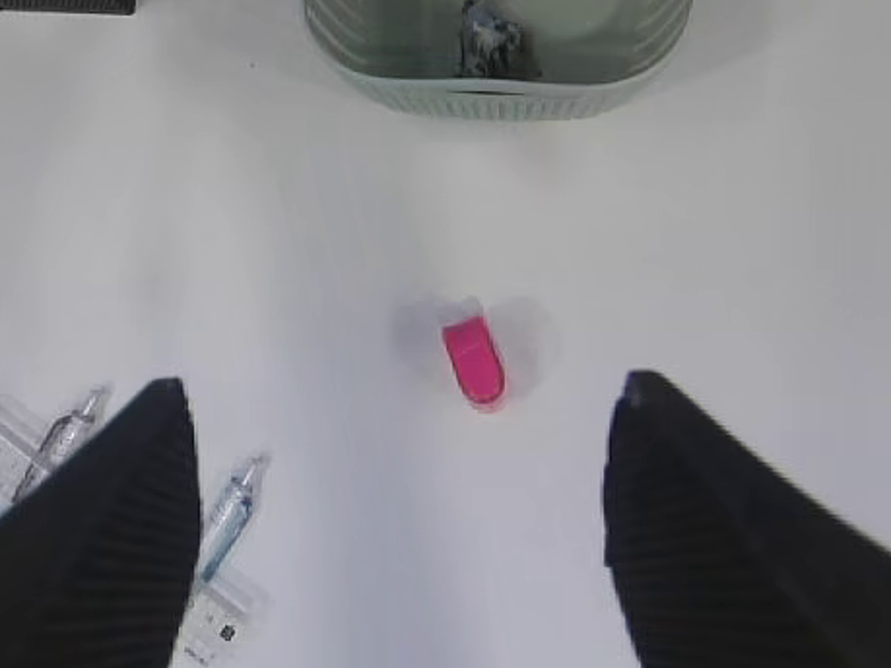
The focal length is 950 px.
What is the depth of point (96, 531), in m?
0.085
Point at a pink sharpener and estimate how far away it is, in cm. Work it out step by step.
Location: (470, 346)
Opposite edges: (463, 322), (492, 411)
Size in pixels = sqrt((492 - 463)^2 + (411 - 322)^2) = 94 px
Real size: about 3.8 cm
Depth = focal length * real size / size in pixels = 950 * 3.8 / 94 = 38.4 cm
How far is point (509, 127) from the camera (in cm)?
43.9
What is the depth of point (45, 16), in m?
0.479
